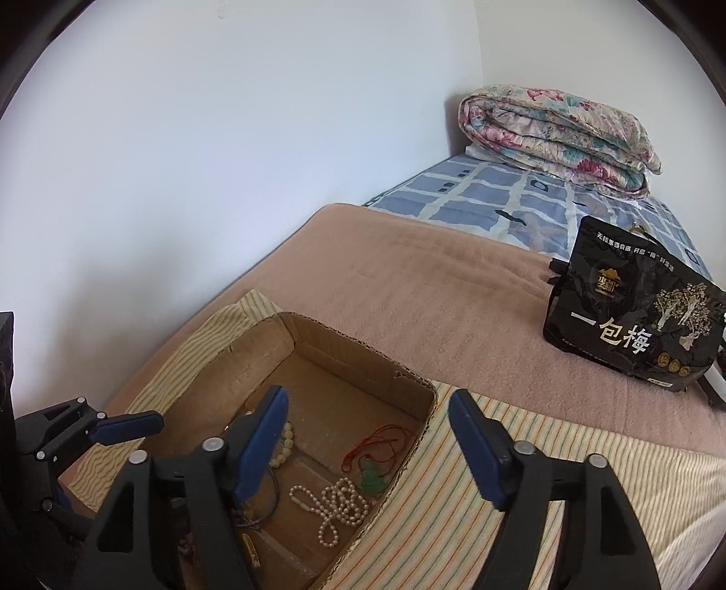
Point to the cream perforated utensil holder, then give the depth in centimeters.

no cream perforated utensil holder in this image

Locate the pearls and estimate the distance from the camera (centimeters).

x=338, y=504, 18cm

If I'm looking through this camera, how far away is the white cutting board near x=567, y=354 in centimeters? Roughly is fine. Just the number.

not in the image

